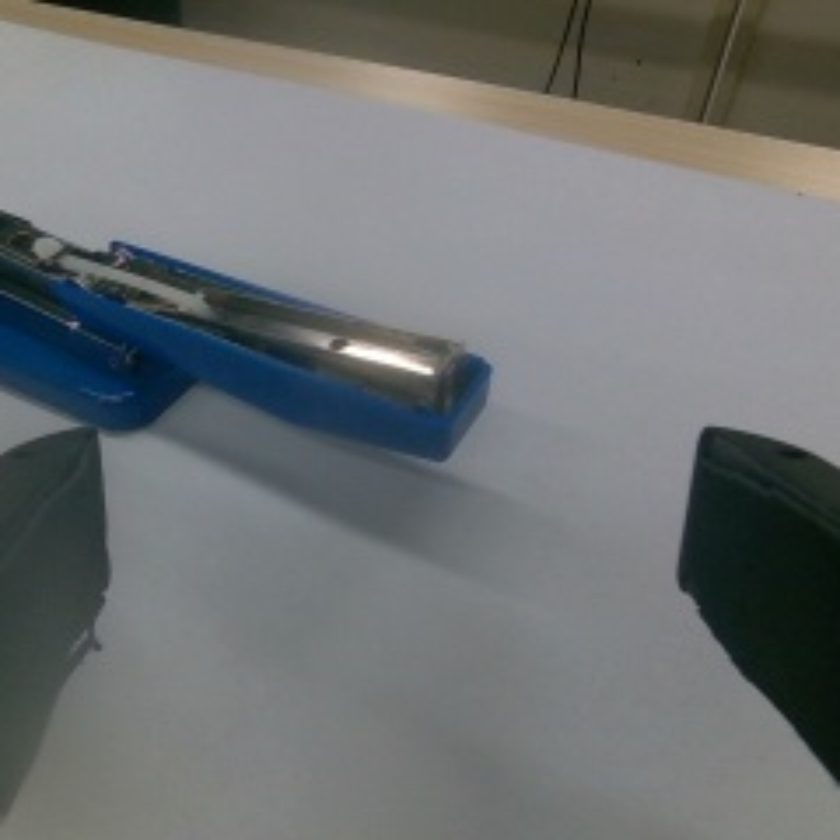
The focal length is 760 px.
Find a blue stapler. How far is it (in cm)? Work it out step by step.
Pixel: (92, 327)
Opposite edges: (115, 428), (172, 259)
Size in pixels = √((172 − 115)² + (428 − 259)²) = 178 px
Physical size ≈ 4.7 cm
Depth = focal length × physical size / size in pixels = 760 × 4.7 / 178 = 20.1 cm
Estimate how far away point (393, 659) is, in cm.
15.2
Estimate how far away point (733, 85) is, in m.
1.23
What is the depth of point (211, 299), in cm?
18.8
